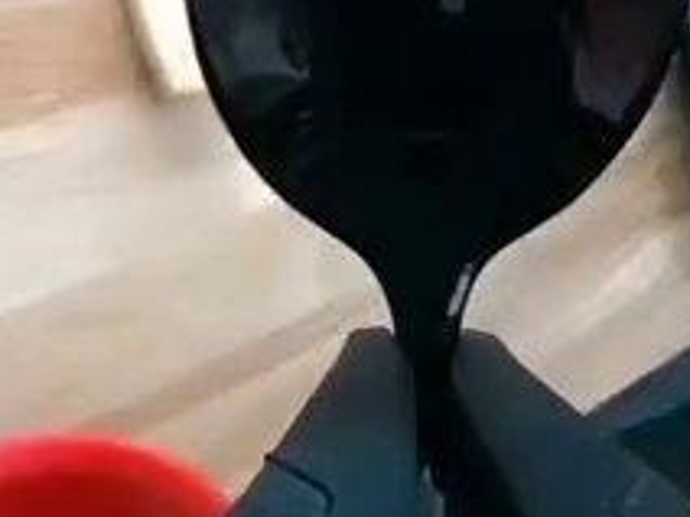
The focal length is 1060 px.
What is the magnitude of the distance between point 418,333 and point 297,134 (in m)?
0.022

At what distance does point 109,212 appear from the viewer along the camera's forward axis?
28.6 centimetres

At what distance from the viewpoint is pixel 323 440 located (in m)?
0.080

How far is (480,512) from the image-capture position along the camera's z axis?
0.082 m

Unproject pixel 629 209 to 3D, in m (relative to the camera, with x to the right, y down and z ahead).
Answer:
(0.117, -0.020, 0.434)

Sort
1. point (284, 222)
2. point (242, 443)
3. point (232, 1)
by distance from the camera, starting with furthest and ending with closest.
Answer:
1. point (284, 222)
2. point (242, 443)
3. point (232, 1)

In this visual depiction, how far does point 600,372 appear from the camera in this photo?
0.405 metres

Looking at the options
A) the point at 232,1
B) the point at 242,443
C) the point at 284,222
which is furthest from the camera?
the point at 284,222

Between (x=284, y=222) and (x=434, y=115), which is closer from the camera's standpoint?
(x=434, y=115)

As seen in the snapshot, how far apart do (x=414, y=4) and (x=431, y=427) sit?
0.122 feet

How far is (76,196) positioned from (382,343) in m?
0.194

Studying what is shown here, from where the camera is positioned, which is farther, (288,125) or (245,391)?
(245,391)

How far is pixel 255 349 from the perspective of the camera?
0.309 m

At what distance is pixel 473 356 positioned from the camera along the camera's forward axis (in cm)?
9.9

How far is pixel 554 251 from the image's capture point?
0.400m

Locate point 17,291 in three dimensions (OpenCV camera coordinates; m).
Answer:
(-0.083, 0.008, 0.267)

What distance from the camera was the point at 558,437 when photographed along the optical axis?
8.1 cm

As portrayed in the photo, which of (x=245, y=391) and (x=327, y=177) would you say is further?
(x=245, y=391)

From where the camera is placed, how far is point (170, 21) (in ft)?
0.980

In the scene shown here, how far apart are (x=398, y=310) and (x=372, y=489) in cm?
3.2

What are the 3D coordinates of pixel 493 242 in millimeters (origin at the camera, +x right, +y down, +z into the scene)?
(14, -2, 100)

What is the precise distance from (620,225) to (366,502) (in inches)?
14.76

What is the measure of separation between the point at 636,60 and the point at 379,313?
0.249 meters
